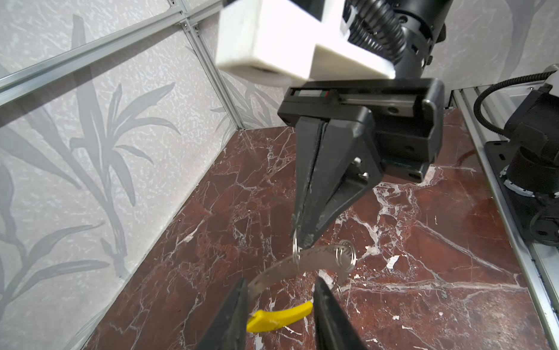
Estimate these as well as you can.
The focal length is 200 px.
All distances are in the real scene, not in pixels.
range the point at 457,73 to the point at 184,183: 0.832 metres
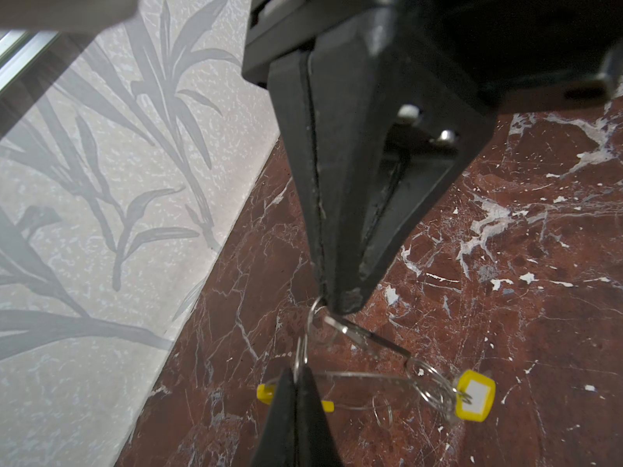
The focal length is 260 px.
range the point at 455,110 to the point at 511,250: 0.252 metres
